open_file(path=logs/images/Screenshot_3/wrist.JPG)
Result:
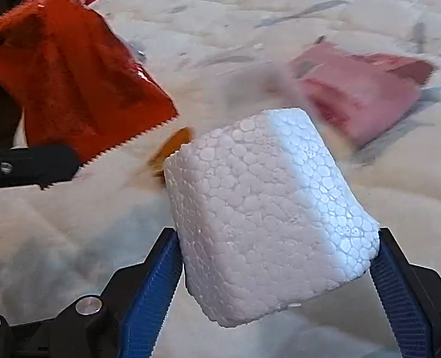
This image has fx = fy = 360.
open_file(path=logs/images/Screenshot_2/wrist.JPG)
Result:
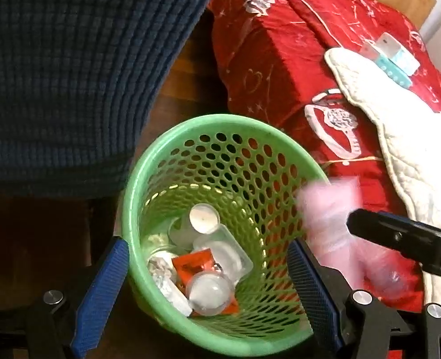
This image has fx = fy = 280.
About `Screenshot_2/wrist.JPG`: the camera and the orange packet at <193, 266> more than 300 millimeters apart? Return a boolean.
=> True
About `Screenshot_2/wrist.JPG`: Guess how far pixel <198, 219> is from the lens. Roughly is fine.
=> It's 428 millimeters away.
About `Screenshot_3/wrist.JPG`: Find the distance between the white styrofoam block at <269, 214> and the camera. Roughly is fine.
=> I'd say 104 millimeters.
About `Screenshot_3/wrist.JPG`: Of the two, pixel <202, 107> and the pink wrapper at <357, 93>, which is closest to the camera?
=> The pink wrapper at <357, 93> is closer.
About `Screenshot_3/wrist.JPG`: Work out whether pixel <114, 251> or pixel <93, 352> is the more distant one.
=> pixel <114, 251>
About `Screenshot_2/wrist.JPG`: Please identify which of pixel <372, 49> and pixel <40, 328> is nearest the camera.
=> It looks like pixel <40, 328> is nearer.
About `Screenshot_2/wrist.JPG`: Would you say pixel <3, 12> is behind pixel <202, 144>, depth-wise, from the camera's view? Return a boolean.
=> False
